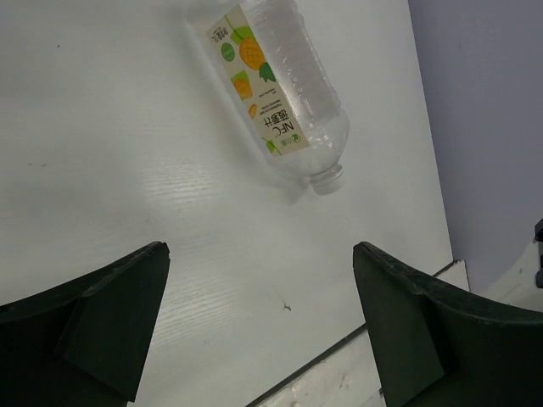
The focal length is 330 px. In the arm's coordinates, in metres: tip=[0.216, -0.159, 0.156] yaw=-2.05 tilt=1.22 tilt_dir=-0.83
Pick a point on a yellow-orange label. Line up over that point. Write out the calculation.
Yellow-orange label: pixel (253, 80)
Where the gripper would land: (134, 257)
Offset right in the image ≈ 0.078 m
Offset up in the image ≈ 0.163 m
Image right, in the arm's axes = (cos(yaw), sin(yaw)) = (cos(-2.05), sin(-2.05)) = (-0.461, -0.887)
Image up, in the arm's axes = (-sin(yaw), cos(yaw)) = (0.887, -0.461)
Move = offset right × image right + offset up × image up = 0.078 × (-0.461, -0.887) + 0.163 × (0.887, -0.461) = (0.109, -0.144) m
Target = tip + move = (0.216, -0.159) + (0.109, -0.144) = (0.325, -0.303) m
Length of the move = √(0.109² + (-0.144)²) = 0.181 m
Already lined up (within 0.02 m)? 0.181 ≥ 0.02, so no
